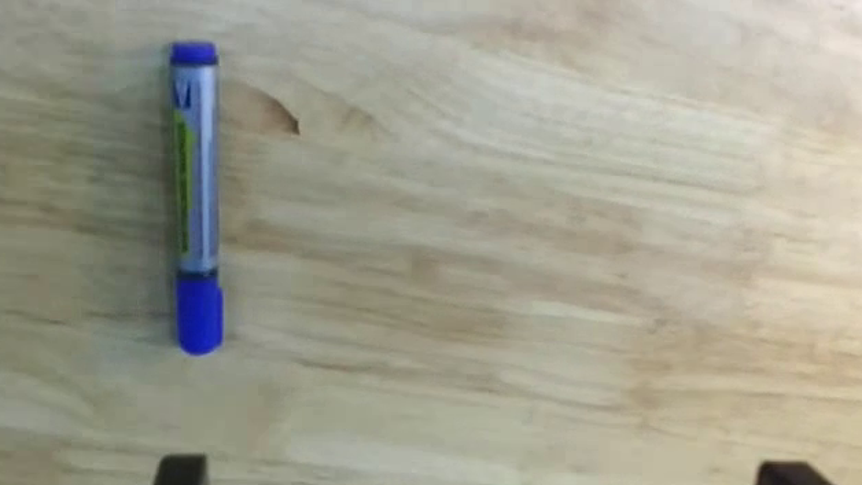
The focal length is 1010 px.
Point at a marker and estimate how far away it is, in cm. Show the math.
Position in the image: (190, 52)
Edges: (193, 41), (200, 353)
Size in the image = √((200 − 193)² + (353 − 41)²) = 312 px
Physical size ≈ 12.8 cm
Distance = focal length × physical size ÷ size in the image = 1010 × 12.8 ÷ 312 = 41.4 cm
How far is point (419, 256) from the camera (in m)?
0.453
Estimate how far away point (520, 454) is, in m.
0.512
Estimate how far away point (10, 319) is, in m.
0.430
